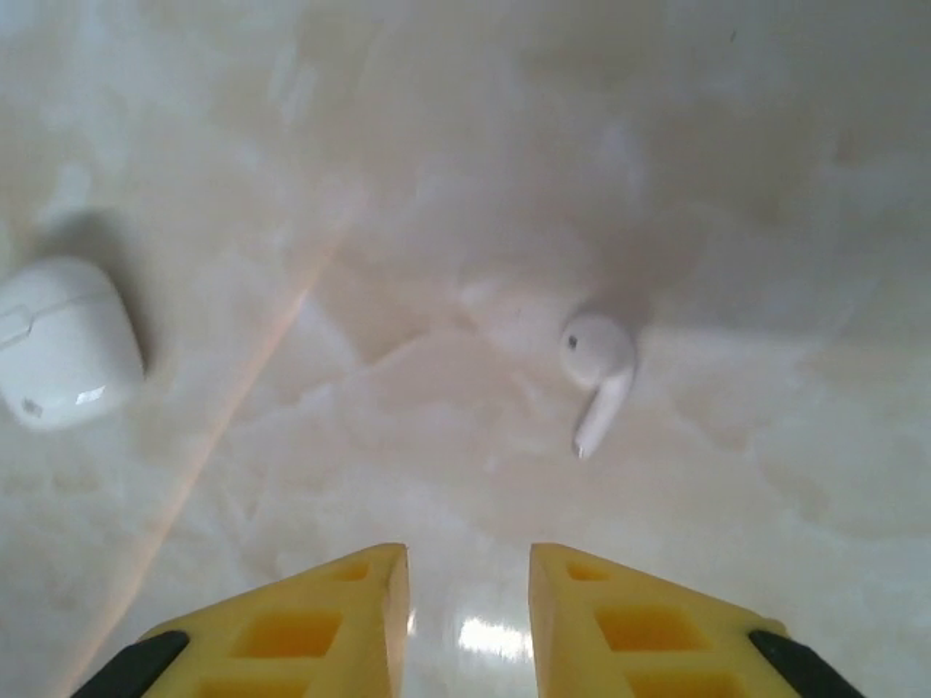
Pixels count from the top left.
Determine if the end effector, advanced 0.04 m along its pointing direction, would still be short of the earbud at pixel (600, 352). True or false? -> true
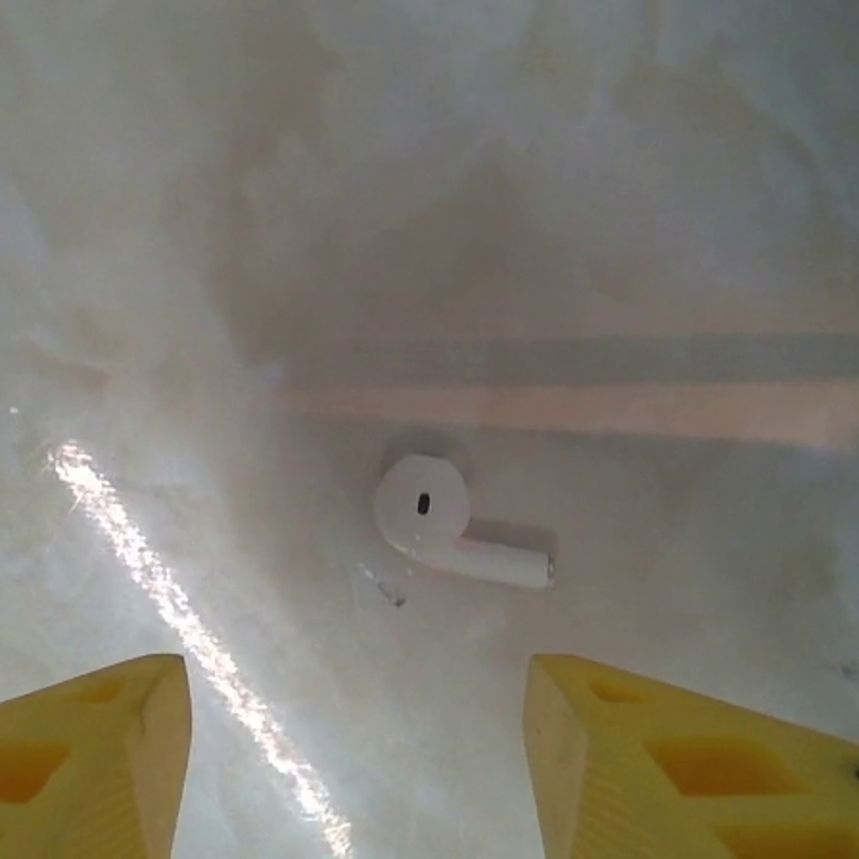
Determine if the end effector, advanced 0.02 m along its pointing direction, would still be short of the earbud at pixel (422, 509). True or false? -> true
